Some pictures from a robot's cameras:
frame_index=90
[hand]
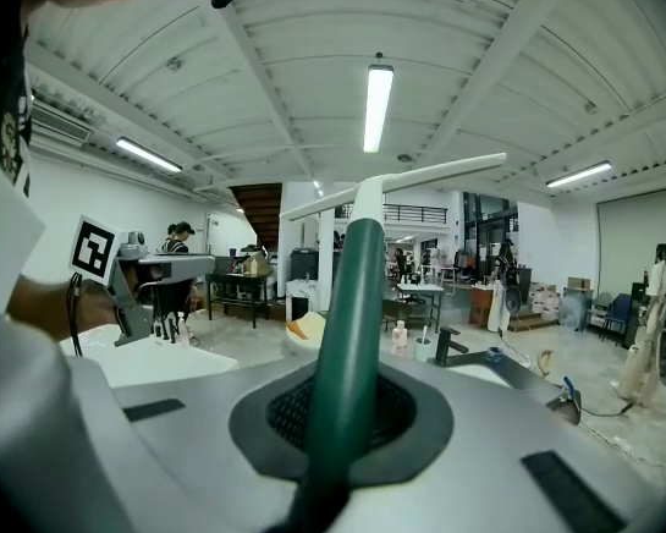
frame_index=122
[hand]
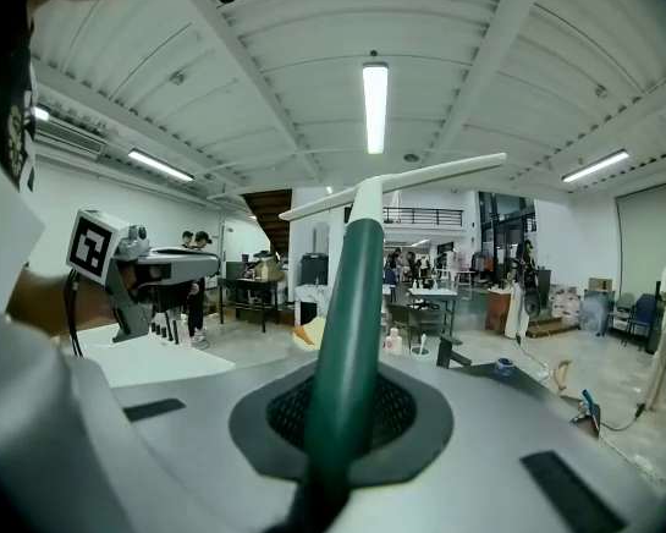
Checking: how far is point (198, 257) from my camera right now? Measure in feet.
0.7 ft
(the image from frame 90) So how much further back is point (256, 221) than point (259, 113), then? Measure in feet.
9.6 ft
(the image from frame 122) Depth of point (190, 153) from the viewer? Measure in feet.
7.1 ft
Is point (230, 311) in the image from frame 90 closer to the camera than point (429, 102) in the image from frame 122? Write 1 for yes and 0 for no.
0
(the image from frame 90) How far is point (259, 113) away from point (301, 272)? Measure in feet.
8.6 ft
